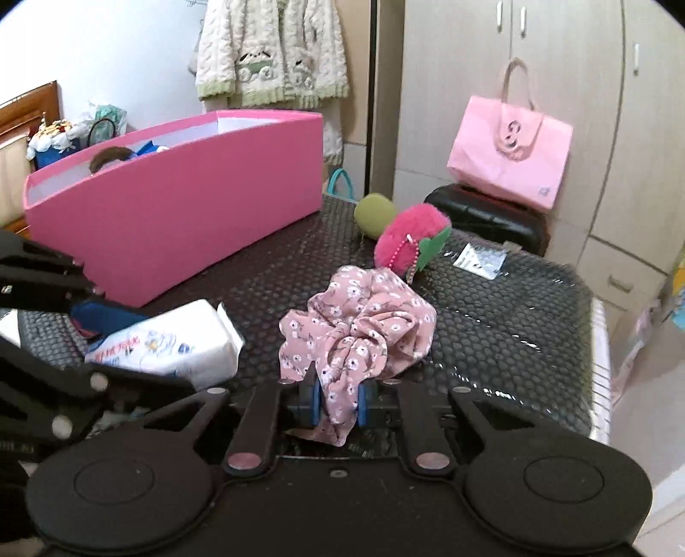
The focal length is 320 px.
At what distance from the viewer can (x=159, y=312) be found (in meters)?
0.216

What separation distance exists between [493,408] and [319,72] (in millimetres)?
1239

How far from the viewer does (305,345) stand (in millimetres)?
145

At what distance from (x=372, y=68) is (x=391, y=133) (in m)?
0.377

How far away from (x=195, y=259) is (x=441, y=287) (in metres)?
0.202

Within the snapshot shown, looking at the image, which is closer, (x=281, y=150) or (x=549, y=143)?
(x=281, y=150)

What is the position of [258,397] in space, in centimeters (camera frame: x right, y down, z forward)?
(-2.4, 2.9, 8.9)

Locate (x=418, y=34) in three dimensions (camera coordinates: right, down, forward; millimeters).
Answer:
(253, -839, 735)

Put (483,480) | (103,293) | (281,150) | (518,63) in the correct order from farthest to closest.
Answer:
(518,63) → (281,150) → (103,293) → (483,480)

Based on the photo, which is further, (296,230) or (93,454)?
(296,230)

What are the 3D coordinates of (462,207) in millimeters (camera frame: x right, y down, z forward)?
(331, -242, 786)

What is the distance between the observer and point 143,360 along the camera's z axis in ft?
0.398

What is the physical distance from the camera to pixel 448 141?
892 mm

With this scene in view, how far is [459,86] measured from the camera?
769mm

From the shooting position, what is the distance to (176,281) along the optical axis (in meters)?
0.238

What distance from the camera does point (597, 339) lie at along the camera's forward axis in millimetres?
211

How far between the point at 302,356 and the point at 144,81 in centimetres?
160.4

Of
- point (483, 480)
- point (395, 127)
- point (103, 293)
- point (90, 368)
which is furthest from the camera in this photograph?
point (395, 127)

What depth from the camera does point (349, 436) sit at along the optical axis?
143 millimetres

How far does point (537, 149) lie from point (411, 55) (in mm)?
509

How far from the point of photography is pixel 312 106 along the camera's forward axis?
1032 millimetres

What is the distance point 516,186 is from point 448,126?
1.055 feet

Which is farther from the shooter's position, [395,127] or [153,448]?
[395,127]
